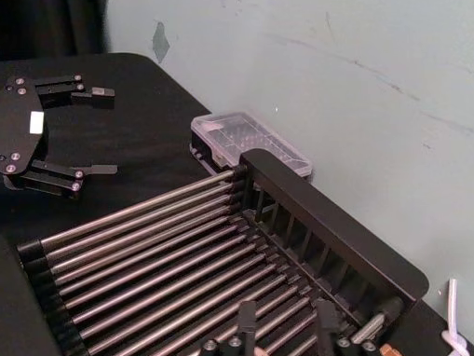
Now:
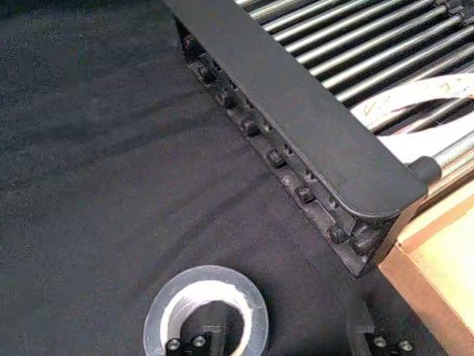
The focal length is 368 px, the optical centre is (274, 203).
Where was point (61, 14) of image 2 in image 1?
out of view
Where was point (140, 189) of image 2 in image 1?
out of view
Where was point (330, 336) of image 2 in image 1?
out of view
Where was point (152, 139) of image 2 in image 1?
out of view
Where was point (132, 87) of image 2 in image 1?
out of view
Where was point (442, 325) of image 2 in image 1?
out of view
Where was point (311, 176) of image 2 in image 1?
out of view
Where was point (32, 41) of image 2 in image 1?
out of view
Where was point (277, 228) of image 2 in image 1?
out of view
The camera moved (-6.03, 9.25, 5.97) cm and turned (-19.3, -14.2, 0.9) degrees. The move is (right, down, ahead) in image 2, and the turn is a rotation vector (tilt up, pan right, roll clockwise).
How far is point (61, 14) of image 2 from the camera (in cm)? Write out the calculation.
Same point in image 1: out of view, so can't triangulate
Depth ≈ 34.4 cm
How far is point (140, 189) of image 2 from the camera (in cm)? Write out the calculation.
Same point in image 1: out of view, so can't triangulate
Depth ≈ 24.1 cm
